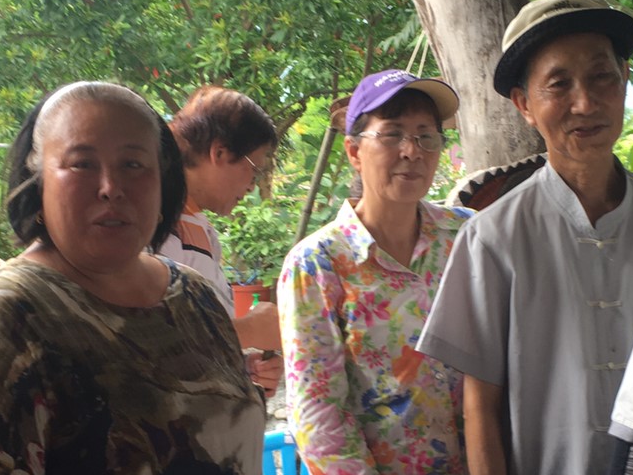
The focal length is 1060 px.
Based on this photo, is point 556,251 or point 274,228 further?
point 274,228

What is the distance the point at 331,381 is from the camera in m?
2.30

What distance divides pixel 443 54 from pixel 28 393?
97.8 inches

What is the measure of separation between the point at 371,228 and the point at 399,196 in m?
0.10

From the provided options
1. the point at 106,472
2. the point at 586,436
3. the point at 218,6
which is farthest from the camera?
the point at 218,6

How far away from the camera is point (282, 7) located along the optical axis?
735 centimetres

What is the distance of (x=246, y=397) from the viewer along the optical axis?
1.68m

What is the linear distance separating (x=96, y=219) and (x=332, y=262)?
0.92m

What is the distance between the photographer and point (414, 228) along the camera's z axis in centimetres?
254

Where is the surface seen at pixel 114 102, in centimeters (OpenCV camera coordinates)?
(-30, -20, 165)

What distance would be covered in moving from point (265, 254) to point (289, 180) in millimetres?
1121

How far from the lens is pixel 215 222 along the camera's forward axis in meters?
7.82

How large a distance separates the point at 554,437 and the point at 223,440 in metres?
0.82

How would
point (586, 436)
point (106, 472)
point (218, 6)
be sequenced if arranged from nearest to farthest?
point (106, 472) → point (586, 436) → point (218, 6)

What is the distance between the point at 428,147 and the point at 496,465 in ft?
2.59

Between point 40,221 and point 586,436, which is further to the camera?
point 586,436

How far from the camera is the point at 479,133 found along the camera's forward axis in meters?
3.52

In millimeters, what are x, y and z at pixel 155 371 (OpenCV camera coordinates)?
(-238, 200, 1577)

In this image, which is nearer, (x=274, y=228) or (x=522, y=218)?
(x=522, y=218)

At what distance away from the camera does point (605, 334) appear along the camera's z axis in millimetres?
2159

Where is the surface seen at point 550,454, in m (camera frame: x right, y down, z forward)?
(0.48, 0.45, 2.12)

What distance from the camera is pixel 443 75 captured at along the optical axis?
3759mm

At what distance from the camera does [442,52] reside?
364 cm
